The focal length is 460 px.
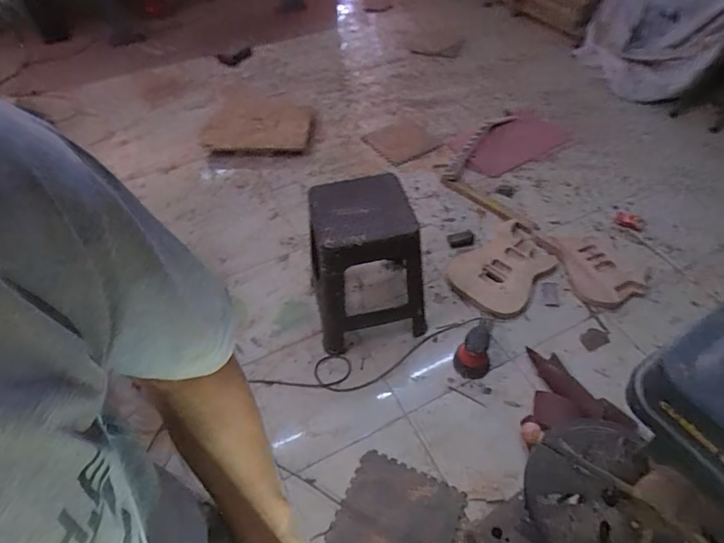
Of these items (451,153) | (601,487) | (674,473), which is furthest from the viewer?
(451,153)

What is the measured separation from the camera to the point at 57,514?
0.20 metres

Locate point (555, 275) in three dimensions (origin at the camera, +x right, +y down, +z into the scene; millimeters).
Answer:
(707, 14, 1658)

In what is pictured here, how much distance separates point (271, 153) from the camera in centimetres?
218.9

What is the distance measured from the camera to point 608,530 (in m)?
0.77

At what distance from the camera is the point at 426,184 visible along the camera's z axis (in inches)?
79.55

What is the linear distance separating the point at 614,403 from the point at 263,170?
5.547 ft

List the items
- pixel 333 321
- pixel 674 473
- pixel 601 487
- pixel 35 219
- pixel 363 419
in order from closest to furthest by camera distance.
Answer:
pixel 35 219
pixel 674 473
pixel 601 487
pixel 363 419
pixel 333 321

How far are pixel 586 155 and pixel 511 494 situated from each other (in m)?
1.58

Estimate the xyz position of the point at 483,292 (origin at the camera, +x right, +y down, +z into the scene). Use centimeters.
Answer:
(43.1, 7.6, 162.3)

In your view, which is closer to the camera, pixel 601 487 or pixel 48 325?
pixel 48 325

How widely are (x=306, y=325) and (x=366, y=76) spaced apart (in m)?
1.66

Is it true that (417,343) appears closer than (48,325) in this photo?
No

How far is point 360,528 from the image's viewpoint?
1184mm

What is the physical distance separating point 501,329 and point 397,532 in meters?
0.72

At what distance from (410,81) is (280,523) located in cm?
247.5

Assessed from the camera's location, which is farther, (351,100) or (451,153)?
(351,100)

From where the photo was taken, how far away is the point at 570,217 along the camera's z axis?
1846 millimetres

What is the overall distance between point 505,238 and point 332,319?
747 mm

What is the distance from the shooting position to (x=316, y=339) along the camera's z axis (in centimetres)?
152.1

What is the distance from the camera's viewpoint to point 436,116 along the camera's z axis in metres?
2.37

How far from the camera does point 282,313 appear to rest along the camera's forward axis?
5.456 ft

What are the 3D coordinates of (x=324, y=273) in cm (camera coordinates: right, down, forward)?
(-11.3, 0.7, 138.8)
